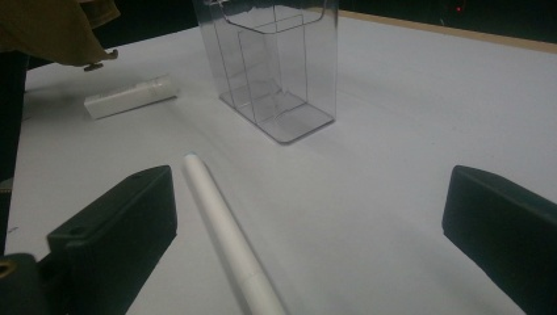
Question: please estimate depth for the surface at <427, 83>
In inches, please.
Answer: 11.3 inches

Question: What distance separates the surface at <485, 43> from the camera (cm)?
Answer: 34.9 centimeters

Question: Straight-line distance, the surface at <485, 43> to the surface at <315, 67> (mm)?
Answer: 279 millimeters

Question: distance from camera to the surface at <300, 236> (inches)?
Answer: 6.3 inches

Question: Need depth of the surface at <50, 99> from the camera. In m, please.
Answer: 0.356 meters

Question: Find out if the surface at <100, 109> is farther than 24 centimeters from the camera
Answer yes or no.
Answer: yes

